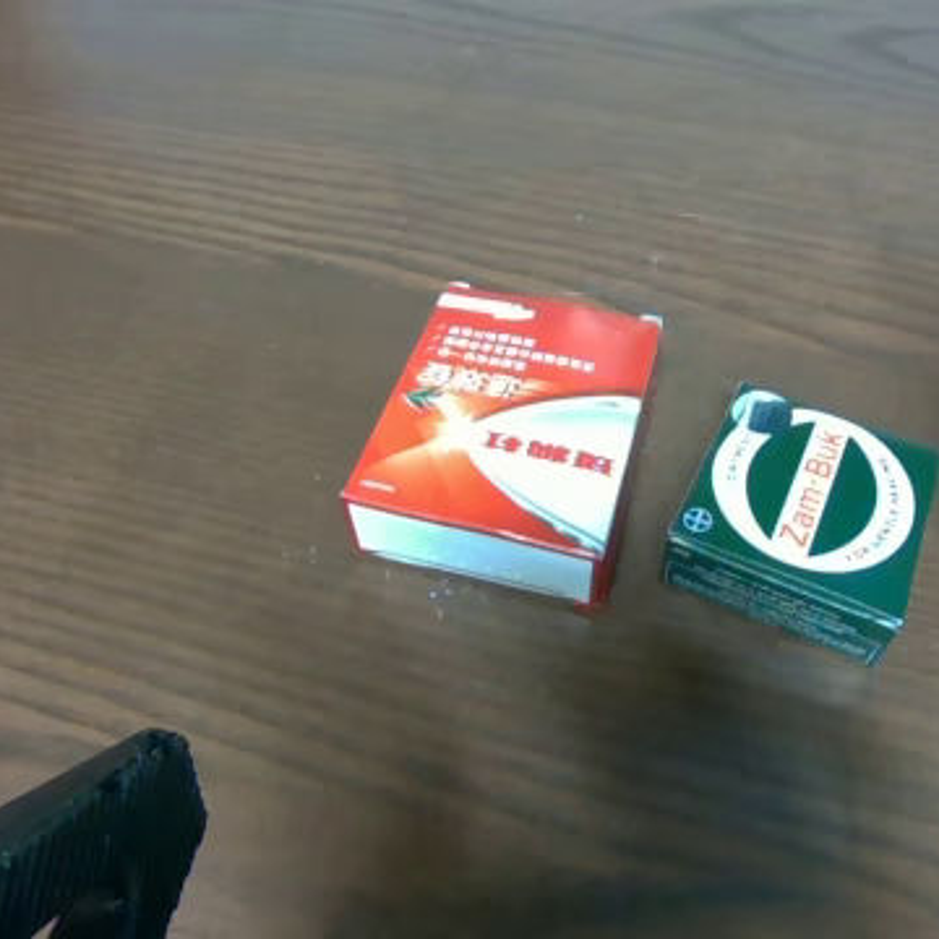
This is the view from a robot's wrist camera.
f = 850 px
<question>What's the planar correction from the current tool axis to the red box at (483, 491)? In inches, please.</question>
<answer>Aligning the claw with the red box at (483, 491) in the gripper's frame takes 1.0 inches left and 1.2 inches down.</answer>
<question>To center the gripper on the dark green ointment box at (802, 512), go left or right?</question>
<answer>The dark green ointment box at (802, 512)? right.</answer>
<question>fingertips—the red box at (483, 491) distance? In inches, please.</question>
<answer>About 5.2 inches from the red box at (483, 491).</answer>
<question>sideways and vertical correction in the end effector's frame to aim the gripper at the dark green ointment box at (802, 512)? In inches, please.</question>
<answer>The sideways and vertical offset from the gripper's axis to the dark green ointment box at (802, 512) is 2.4 inches right and 1.5 inches down.</answer>
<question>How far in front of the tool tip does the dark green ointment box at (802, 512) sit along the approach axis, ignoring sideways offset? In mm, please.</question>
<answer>The dark green ointment box at (802, 512) is 128 millimeters ahead.</answer>
